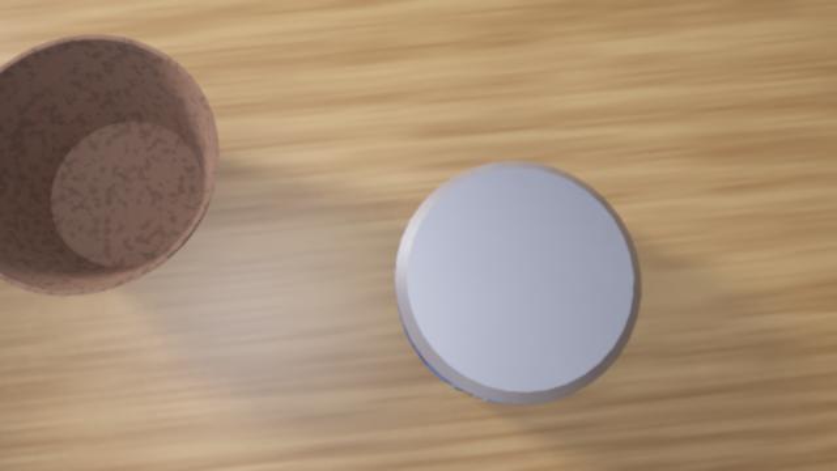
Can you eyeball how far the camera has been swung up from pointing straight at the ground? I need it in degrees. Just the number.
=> 13
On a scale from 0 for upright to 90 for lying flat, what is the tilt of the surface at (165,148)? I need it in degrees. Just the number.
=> 90
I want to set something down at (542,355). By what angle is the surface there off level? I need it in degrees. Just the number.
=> 0
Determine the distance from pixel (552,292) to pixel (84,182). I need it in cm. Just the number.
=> 18.3
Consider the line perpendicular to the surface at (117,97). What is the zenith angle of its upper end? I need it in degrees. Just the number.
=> 68
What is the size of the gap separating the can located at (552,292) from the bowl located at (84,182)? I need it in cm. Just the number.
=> 6.5
